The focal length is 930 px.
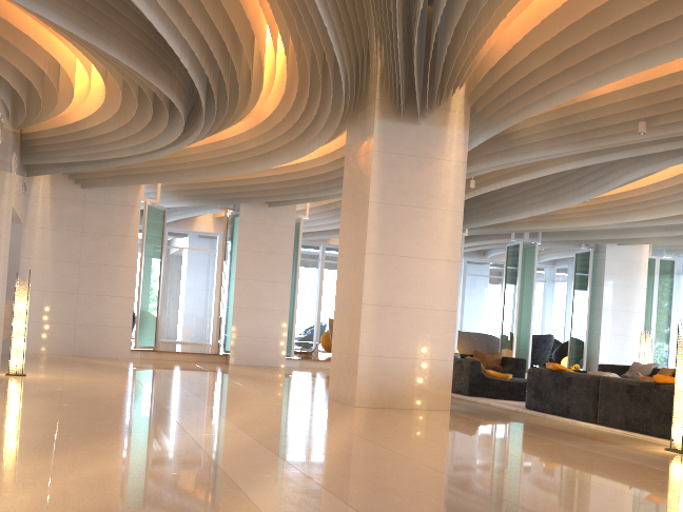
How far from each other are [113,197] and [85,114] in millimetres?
5612

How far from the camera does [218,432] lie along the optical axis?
7.78 metres

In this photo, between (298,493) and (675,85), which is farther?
(675,85)

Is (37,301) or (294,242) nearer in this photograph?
(37,301)

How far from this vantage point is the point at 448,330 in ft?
38.1

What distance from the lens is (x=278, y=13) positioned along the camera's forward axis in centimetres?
962

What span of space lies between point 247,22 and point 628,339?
52.5 feet

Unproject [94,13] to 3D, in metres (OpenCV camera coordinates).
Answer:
(-2.30, -2.26, 9.07)

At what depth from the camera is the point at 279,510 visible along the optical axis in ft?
15.2

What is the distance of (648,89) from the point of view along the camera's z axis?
34.7 ft

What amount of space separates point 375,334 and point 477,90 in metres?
3.22

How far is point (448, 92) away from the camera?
37.6ft

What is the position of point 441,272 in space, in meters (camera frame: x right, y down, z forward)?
(1.24, 0.21, 11.63)

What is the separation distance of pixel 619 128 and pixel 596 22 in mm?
3318

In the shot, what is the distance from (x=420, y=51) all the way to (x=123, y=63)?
3.17 metres

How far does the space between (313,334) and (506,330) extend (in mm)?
7531

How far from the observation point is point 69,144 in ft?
53.4

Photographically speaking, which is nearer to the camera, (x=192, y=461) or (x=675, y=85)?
(x=192, y=461)

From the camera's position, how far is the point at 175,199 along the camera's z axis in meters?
21.7

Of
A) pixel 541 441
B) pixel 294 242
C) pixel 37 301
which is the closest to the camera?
pixel 541 441

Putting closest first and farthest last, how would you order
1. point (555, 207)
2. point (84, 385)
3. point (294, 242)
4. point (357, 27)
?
point (357, 27) → point (84, 385) → point (555, 207) → point (294, 242)

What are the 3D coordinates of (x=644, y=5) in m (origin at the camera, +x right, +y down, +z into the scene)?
(2.50, -2.06, 7.74)

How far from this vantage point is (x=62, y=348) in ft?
65.0
